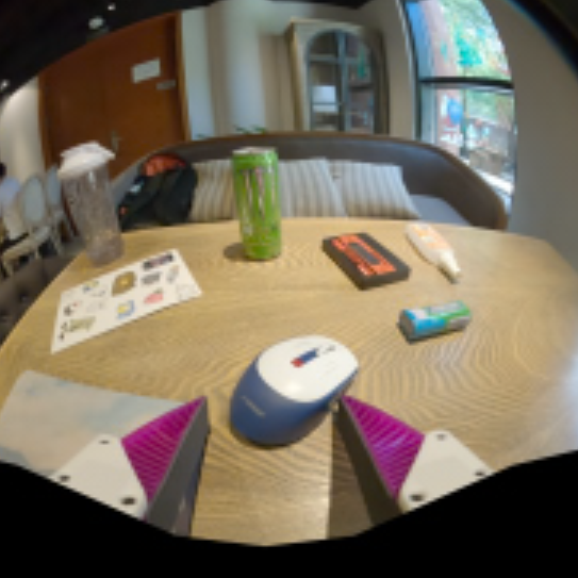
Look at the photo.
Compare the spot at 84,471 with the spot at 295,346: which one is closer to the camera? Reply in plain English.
Depth-wise, of the spot at 84,471 and the spot at 295,346, the nearer is the spot at 84,471.

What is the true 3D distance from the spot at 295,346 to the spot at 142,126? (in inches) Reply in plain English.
The segment joining the spot at 295,346 and the spot at 142,126 has a length of 122.5 inches.

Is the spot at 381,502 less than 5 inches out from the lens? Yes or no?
Yes

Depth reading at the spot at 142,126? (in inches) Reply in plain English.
In this image, the depth of the spot at 142,126 is roughly 89.3 inches.

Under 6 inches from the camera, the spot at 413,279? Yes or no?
No

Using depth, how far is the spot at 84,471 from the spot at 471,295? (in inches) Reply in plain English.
The distance separating the spot at 84,471 and the spot at 471,295 is roughly 16.1 inches.

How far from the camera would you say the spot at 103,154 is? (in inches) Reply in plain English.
Looking through the camera, the spot at 103,154 is about 13.2 inches away.

